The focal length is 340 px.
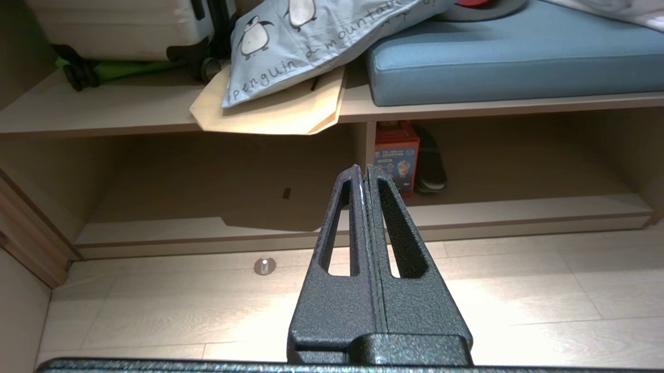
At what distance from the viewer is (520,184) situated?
99.6cm

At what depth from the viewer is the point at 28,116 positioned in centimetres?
70.8

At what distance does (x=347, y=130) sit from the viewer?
1190mm

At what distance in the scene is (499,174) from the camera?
102.5 centimetres

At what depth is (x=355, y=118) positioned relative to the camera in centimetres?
66.9

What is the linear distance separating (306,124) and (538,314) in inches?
27.56

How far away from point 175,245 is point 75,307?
27.9 centimetres

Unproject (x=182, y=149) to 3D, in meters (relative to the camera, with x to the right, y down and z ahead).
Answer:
(-0.520, -0.136, 1.175)

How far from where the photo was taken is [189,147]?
1.18 metres

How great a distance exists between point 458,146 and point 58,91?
1114mm

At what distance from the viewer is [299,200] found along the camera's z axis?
0.99 metres

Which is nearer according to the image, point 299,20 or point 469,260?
point 299,20

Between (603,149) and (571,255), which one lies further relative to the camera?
(603,149)

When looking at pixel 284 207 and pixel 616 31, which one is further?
pixel 284 207

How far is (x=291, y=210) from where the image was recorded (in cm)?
96.1

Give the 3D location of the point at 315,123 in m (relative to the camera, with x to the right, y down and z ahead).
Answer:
(-0.032, -0.119, 0.616)

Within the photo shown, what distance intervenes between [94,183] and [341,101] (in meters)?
0.80

